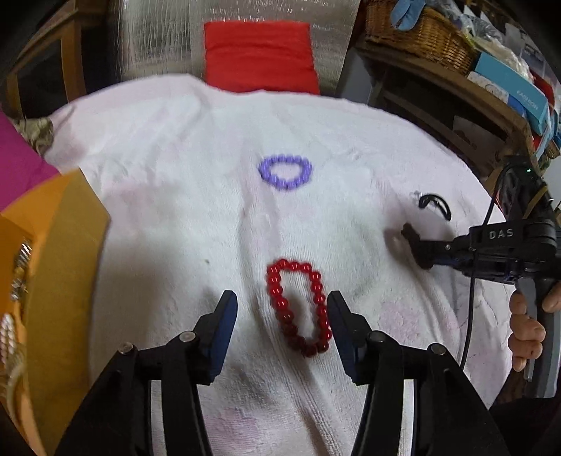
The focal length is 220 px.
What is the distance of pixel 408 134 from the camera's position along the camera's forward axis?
42.2 centimetres

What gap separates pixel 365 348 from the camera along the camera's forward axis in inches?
2.81

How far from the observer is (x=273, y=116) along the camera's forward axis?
0.342 metres

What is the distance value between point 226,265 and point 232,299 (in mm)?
49

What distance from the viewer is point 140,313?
123mm

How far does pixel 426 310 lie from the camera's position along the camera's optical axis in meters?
0.147

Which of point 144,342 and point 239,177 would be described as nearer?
point 144,342

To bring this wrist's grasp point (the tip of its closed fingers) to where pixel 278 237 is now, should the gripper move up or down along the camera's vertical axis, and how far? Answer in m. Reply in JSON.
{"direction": "up", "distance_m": 0.038}

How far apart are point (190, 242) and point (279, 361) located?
114mm

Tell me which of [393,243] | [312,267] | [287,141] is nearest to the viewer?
[312,267]

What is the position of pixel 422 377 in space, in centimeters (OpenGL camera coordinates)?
(5.4, -5.2, -5.6)

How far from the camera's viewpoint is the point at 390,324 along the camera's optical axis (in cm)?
13.9

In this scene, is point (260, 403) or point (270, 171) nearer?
point (260, 403)

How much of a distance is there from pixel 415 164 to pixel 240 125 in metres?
0.306

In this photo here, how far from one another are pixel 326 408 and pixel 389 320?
0.080 metres

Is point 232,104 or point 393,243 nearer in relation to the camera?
point 393,243

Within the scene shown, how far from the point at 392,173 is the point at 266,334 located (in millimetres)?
261

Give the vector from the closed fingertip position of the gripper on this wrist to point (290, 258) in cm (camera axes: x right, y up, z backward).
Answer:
(0.8, 2.1, -3.7)

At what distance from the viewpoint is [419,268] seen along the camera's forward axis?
0.173 metres

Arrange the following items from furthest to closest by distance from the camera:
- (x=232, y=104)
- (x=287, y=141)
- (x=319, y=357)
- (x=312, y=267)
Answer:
1. (x=232, y=104)
2. (x=287, y=141)
3. (x=312, y=267)
4. (x=319, y=357)

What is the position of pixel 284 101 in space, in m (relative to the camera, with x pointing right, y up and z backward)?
(0.010, 0.323, -0.422)

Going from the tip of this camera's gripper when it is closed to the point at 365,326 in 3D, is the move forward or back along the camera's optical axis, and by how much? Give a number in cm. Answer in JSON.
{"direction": "back", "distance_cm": 4.7}

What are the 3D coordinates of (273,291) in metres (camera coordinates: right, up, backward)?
(-0.004, -0.035, -0.148)

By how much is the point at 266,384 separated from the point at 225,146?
265mm

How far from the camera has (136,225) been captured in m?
0.167

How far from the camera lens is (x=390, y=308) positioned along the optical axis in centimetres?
14.7

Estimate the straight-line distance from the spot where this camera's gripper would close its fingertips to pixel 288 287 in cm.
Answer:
2.3
